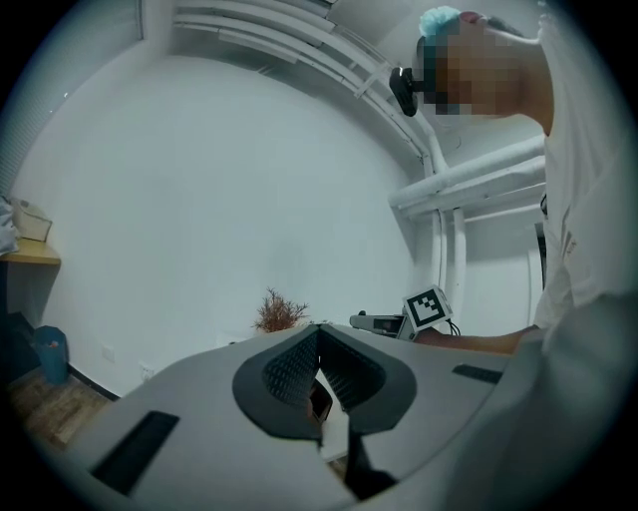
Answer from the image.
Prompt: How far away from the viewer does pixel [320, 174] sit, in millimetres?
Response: Approx. 927 millimeters.

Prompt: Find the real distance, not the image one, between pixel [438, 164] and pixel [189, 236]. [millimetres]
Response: Approx. 1683 millimeters.

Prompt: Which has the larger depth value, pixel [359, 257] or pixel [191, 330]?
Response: Pixel [359, 257].

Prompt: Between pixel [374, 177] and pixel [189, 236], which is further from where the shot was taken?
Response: Pixel [374, 177].

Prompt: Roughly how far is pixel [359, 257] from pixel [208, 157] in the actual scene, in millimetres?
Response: Approx. 1093 millimeters.

